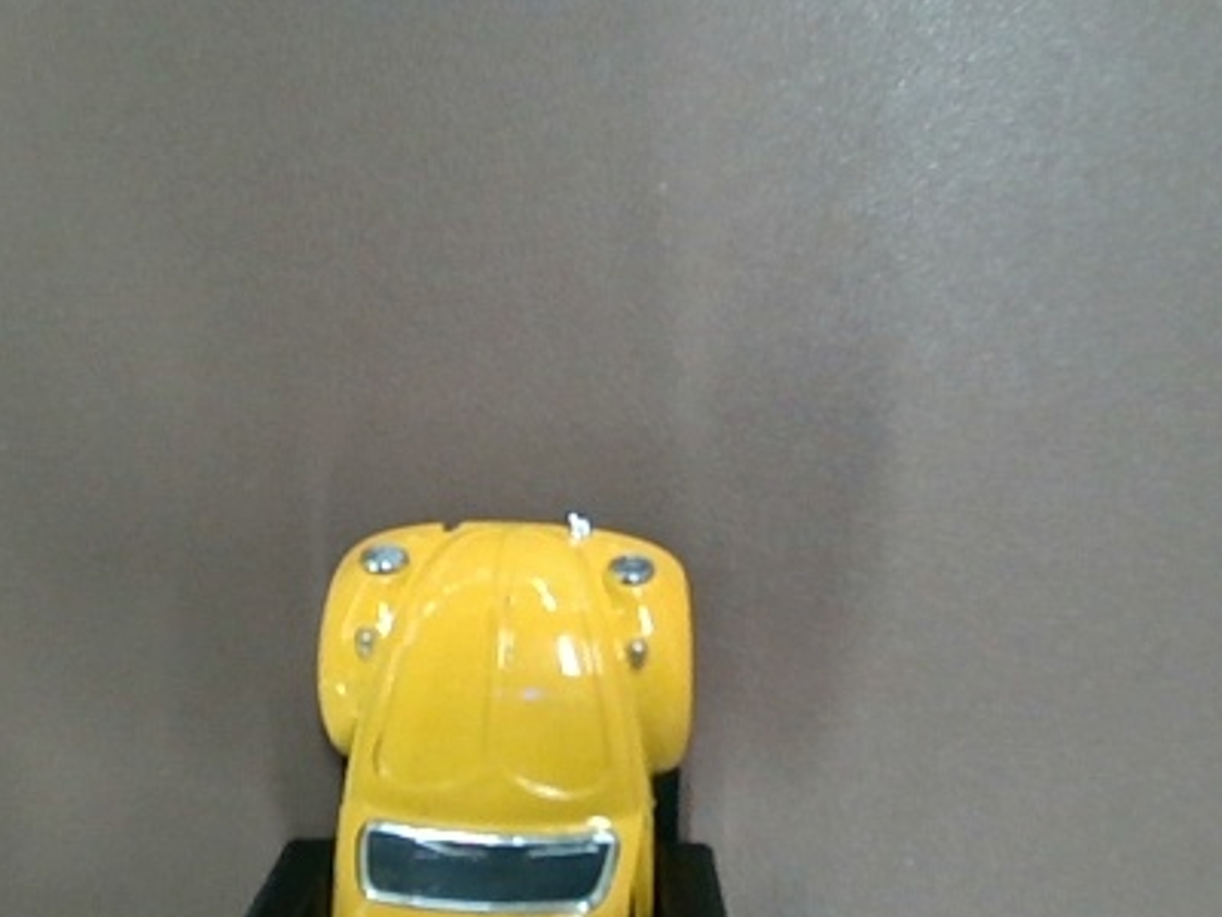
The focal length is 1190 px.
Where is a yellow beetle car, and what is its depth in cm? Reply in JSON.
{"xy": [502, 664], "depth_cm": 13.3}
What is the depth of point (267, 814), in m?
0.160
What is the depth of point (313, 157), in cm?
15.4
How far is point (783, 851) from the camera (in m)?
0.157
